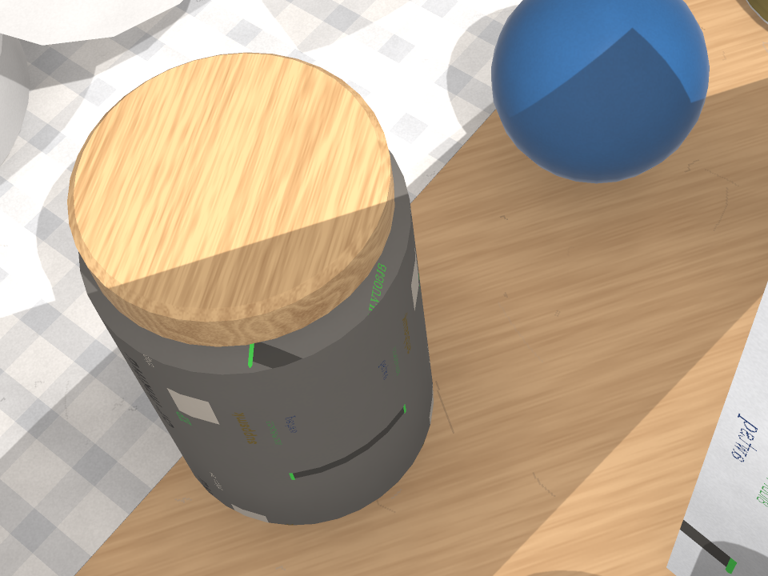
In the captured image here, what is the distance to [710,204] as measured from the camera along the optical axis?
1.301ft

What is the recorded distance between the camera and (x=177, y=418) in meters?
0.300

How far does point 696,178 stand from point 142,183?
205mm

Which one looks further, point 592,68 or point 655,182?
point 655,182

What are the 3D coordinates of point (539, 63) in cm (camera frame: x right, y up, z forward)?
(4.5, 6.5, 35.9)

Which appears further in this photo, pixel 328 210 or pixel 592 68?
pixel 592 68

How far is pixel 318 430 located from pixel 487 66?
0.184 meters

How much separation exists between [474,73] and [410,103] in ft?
0.084

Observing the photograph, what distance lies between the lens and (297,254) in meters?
0.255

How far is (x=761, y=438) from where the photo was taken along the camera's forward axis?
9.65 inches

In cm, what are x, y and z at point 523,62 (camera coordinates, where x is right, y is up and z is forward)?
(4.1, 6.6, 36.3)

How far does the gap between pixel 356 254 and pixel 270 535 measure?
0.128 metres

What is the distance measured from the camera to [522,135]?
37.5 centimetres

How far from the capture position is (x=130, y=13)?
357mm

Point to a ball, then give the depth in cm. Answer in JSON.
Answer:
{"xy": [599, 84], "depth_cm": 35.3}

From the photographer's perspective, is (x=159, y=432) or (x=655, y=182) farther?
(x=655, y=182)

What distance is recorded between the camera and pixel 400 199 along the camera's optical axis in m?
0.281

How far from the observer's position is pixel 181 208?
263mm
